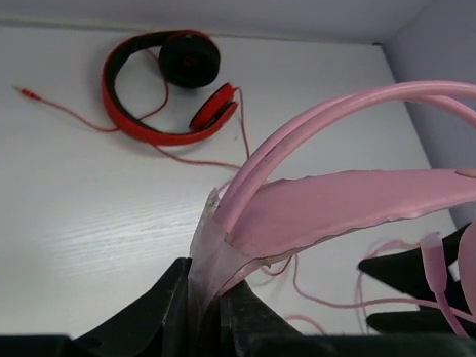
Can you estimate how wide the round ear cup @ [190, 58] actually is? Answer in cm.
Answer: 8.8cm
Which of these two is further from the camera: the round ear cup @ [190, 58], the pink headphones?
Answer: the round ear cup
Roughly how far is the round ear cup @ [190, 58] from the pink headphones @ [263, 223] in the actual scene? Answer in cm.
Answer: 51.5cm
